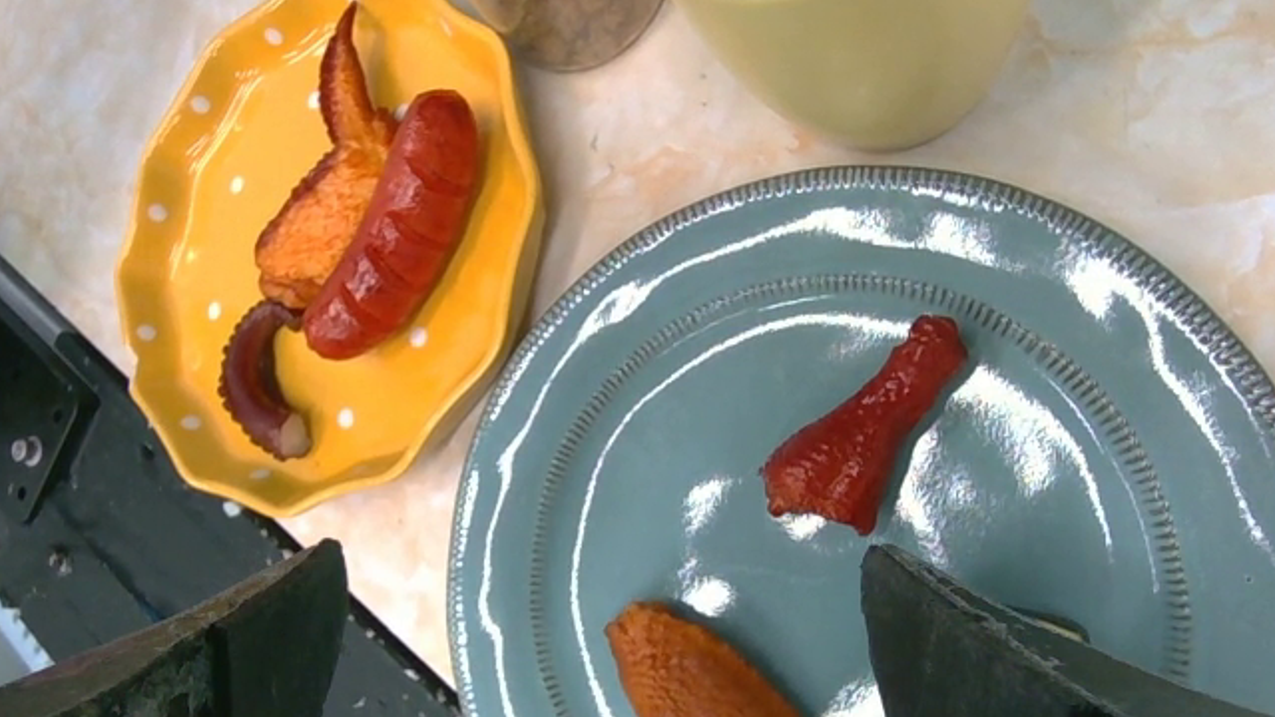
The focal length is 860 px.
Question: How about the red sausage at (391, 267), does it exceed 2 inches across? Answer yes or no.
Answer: no

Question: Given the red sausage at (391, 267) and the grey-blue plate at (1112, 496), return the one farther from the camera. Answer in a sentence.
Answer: I'd go with the red sausage.

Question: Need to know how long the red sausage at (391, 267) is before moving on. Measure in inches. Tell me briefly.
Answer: About 3.5 inches.

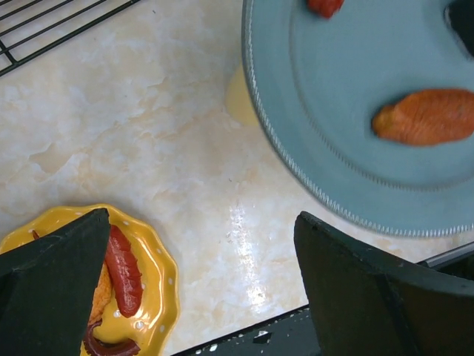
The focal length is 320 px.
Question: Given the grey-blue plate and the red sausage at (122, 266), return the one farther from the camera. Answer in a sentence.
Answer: I'd go with the red sausage.

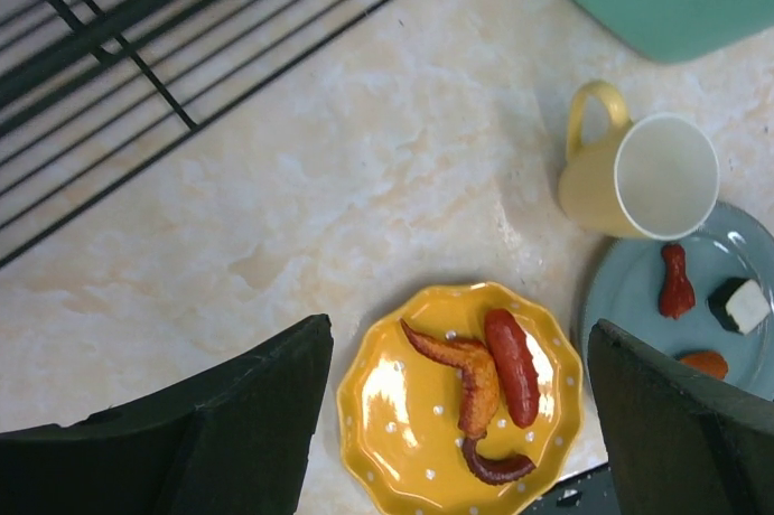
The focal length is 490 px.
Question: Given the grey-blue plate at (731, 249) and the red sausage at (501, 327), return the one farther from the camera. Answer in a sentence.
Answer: I'd go with the grey-blue plate.

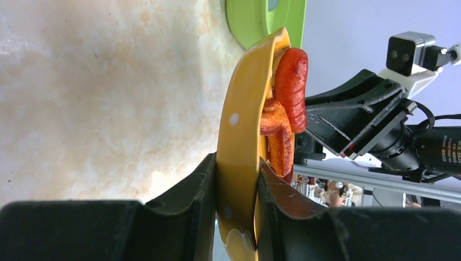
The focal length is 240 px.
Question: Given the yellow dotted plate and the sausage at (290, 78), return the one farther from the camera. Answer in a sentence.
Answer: I'd go with the sausage.

